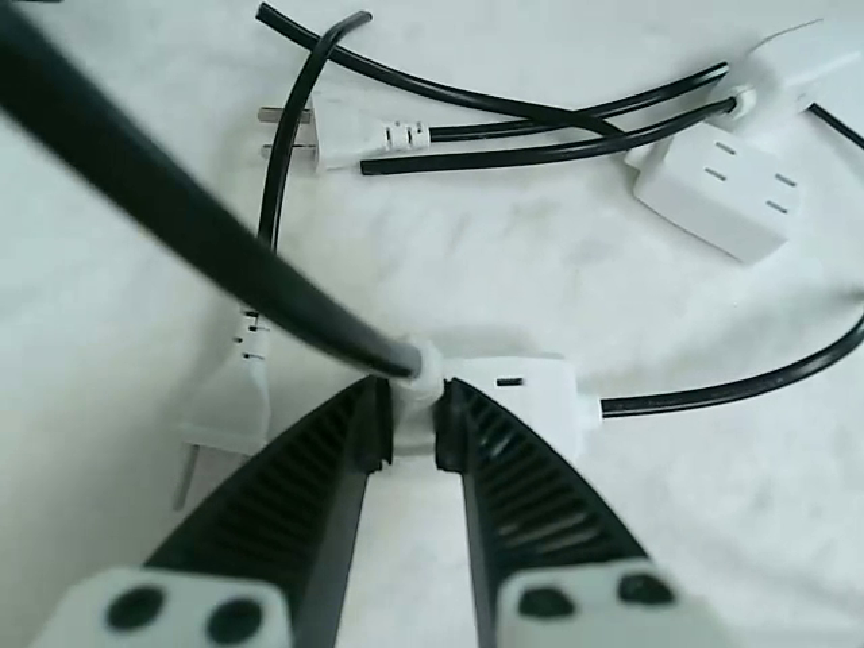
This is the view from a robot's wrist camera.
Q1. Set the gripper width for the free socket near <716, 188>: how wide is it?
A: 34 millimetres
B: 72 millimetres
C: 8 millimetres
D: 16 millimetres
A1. A

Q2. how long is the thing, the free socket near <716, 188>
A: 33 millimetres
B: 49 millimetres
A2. B

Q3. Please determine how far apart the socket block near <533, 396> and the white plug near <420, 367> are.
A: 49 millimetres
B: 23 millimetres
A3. A

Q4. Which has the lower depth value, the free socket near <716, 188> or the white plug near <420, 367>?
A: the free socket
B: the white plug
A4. B

